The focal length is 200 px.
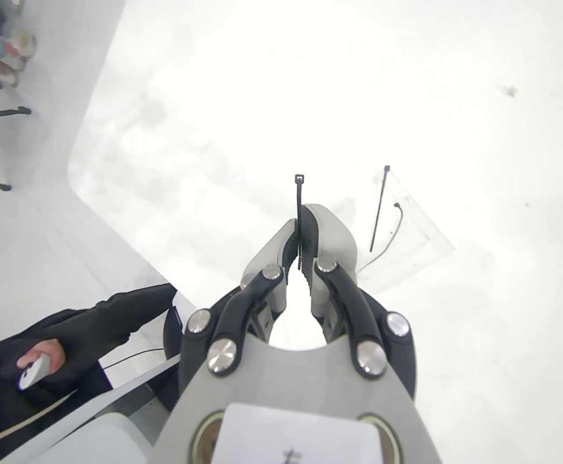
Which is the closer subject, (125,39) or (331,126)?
(331,126)

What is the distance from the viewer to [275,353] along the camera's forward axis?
0.06m

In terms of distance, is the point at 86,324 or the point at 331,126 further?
the point at 86,324

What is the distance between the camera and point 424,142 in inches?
8.05

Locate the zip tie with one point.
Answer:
[300, 196]

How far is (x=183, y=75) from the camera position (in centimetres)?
28.8

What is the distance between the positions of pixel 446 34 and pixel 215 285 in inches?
15.66

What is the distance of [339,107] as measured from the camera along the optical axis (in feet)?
0.75

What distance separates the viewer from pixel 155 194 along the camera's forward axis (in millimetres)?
304

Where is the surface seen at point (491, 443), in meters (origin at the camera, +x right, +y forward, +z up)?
(0.192, 0.191, -0.225)

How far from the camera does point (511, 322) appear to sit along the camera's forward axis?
0.610 ft

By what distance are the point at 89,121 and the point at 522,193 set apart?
61.5cm

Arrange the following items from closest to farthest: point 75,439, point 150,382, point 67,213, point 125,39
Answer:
point 75,439 < point 125,39 < point 150,382 < point 67,213

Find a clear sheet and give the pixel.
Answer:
(425, 235)

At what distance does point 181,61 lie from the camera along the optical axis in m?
0.29

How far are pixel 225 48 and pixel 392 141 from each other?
0.26m

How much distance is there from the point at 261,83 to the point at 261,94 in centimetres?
1.4

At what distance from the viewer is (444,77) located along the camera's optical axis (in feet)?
0.65

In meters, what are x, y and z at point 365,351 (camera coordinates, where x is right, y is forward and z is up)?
(0.019, 0.056, -0.038)
